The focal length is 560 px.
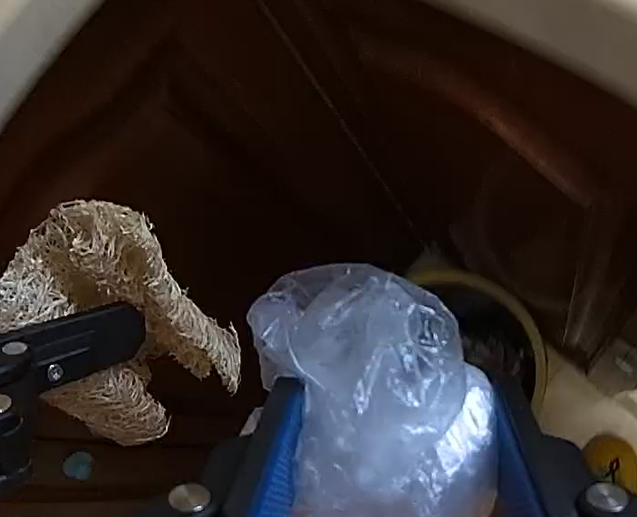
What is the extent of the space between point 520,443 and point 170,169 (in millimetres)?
366

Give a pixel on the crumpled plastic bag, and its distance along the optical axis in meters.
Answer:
(386, 420), 0.105 meters

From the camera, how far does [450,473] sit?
100mm

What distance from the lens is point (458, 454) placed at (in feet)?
0.33

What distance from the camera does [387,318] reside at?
0.12 meters

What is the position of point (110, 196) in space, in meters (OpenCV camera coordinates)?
(-0.152, -0.043, 0.384)

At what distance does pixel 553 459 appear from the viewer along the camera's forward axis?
0.280 ft

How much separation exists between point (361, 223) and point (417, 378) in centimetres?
57.9

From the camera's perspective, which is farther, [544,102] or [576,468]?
[544,102]

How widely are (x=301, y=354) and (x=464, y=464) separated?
41 mm

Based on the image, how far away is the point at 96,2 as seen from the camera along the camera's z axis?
26.0cm

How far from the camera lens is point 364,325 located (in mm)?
115

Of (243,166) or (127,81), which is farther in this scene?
(243,166)

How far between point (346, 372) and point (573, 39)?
0.10 m

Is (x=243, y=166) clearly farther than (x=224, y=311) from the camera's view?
No

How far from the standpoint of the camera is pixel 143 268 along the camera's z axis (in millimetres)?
171

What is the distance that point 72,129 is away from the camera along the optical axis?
0.33 metres

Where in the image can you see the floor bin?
(521,340)

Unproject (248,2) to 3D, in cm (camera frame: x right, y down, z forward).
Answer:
(-5.2, -17.3, 34.9)
